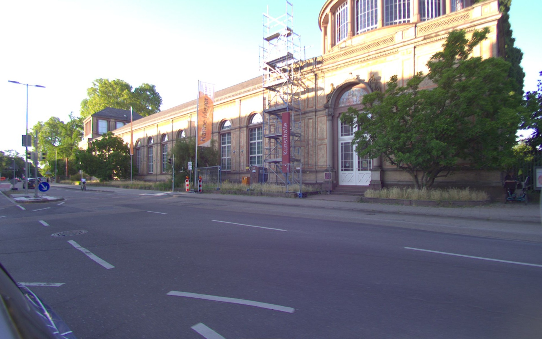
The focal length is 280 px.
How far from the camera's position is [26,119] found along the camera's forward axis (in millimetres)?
22345

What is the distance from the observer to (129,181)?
4506cm

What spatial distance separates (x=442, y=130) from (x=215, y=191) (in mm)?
16598

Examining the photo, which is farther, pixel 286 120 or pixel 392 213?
pixel 286 120

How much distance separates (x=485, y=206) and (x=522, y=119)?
4.15 metres

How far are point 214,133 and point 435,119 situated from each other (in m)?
23.9

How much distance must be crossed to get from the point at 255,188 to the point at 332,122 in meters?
7.59

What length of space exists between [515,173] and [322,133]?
11.7 metres

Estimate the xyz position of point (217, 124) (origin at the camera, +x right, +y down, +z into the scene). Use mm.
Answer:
(-5699, -4933, 32594)

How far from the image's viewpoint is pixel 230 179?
30.7 metres

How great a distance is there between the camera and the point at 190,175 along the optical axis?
29.0 metres

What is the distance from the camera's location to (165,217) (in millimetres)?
11249

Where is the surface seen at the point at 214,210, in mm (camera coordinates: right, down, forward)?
(-2589, 2021, 14014)

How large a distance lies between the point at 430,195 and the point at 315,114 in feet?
36.2

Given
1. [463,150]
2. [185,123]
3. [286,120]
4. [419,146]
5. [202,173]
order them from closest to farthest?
[463,150] → [419,146] → [286,120] → [202,173] → [185,123]

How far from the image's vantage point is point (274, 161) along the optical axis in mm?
22333

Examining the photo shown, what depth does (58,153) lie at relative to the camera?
260ft

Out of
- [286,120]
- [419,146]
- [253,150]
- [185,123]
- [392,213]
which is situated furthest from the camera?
[185,123]

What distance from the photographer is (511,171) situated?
14.2 m

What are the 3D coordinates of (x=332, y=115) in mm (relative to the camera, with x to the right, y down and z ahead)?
(4895, -3849, 21140)

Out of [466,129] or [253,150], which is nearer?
[466,129]

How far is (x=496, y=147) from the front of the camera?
41.2ft

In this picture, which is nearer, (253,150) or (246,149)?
(246,149)
